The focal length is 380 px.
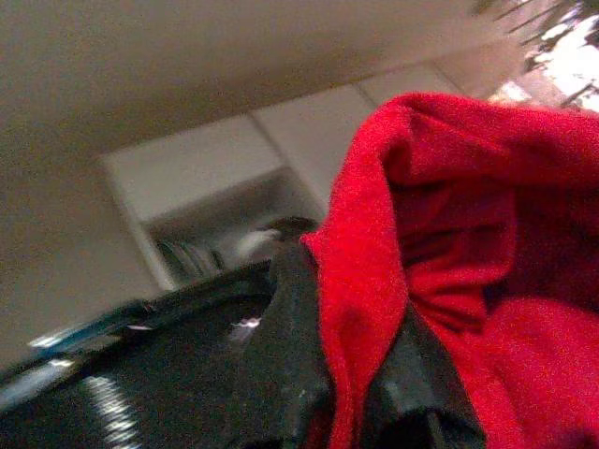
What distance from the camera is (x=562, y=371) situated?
0.08m

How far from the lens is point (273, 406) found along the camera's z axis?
0.173 feet

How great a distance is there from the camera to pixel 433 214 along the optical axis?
0.10m

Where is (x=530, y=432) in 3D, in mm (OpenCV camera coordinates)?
(47, 43, 78)

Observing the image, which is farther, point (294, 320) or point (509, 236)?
point (509, 236)

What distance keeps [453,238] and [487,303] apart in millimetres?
23

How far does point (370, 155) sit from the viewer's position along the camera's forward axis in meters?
0.07

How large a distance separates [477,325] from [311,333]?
61 millimetres

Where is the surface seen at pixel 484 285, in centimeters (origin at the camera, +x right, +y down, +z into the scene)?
(4.8, 1.7, 10.1)

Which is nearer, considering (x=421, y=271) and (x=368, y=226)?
(x=368, y=226)

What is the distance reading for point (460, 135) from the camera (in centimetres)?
8.0

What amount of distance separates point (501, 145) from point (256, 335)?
0.06m

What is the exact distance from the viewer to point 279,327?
2.43 inches

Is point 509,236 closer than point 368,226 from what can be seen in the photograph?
No

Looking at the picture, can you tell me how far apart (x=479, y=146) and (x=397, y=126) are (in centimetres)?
1.9

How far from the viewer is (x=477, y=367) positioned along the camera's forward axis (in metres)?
0.09

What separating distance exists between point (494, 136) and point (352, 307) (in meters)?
0.05

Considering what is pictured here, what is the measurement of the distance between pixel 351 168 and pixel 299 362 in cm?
3.6

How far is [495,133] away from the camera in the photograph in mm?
81

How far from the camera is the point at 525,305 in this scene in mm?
99

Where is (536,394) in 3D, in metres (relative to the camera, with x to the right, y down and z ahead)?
(0.050, 0.036, 0.081)
